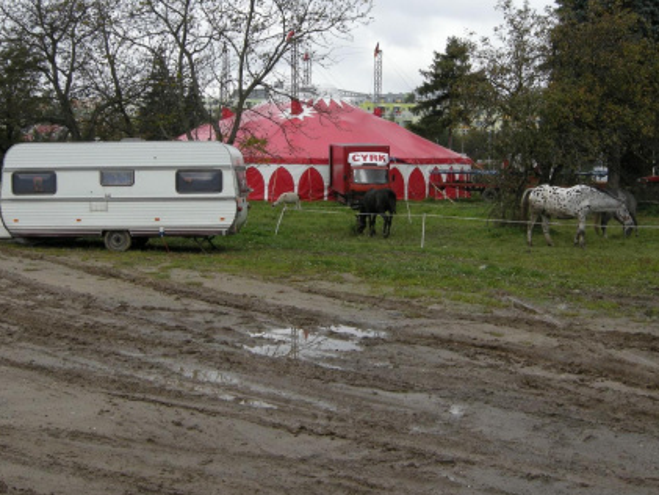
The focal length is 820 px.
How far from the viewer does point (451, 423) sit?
678 centimetres

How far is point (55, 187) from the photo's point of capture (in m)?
19.6

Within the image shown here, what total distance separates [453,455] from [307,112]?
36090mm

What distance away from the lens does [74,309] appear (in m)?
11.9

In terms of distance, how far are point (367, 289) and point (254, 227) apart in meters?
11.7

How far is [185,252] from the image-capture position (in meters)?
19.7

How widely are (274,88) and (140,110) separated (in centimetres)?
442

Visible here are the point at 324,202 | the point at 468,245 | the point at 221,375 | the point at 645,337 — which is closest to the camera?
the point at 221,375

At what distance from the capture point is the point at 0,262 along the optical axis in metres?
17.4

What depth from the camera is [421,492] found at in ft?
17.6

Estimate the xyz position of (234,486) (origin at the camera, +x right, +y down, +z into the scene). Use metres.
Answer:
(-0.62, 1.55, 5.43)

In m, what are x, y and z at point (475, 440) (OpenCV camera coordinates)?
(1.12, 1.49, 6.35)

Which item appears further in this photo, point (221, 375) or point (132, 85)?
point (132, 85)

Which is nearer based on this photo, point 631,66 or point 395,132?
point 631,66

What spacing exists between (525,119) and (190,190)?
10.7 metres

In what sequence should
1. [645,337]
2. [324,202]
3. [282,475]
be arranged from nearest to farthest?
1. [282,475]
2. [645,337]
3. [324,202]

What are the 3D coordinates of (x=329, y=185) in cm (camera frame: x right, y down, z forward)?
(0, -293, 3851)

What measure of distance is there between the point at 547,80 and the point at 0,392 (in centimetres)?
2320

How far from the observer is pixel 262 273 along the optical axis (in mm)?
15829

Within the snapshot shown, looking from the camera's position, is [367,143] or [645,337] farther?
[367,143]

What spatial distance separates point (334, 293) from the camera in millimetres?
13271

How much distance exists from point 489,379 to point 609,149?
64.1 feet

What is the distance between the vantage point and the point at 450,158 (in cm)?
4275
